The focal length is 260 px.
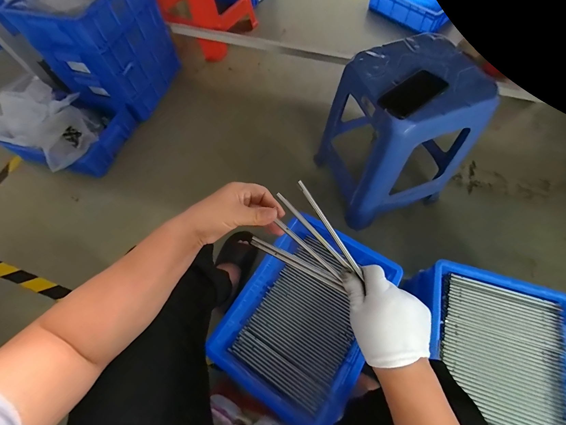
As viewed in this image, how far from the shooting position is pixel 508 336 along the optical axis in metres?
0.620

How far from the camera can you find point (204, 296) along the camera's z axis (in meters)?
0.498

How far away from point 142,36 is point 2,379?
132.6cm

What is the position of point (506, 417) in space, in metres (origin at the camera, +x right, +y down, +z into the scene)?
(0.475, 0.438, 0.563)

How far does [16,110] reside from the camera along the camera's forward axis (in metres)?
1.045

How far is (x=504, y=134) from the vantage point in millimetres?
1355

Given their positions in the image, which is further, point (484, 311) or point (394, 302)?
point (484, 311)

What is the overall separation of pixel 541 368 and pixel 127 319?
33.16 inches

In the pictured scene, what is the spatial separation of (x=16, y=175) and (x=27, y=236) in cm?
26.2

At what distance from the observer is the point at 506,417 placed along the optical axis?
0.563 metres

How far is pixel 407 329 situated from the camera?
0.952 ft

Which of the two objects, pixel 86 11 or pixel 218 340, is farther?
pixel 86 11

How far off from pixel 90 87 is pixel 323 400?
1.361 m

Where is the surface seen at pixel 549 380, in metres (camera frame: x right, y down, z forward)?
(0.587, 0.371, 0.583)

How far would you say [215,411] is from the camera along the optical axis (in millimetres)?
495

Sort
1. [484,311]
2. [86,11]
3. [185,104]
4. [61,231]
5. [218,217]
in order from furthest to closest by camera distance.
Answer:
[185,104] > [61,231] > [86,11] > [484,311] > [218,217]

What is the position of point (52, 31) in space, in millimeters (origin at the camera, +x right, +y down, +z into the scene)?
(-764, -600, 876)

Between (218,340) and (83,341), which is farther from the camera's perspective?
(218,340)

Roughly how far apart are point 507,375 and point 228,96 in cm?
156.5

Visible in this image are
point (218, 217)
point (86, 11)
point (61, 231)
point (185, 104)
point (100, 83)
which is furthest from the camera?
point (185, 104)

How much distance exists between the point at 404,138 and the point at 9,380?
0.712 meters

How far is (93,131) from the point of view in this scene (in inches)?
40.43

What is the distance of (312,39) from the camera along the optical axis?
150.3 cm
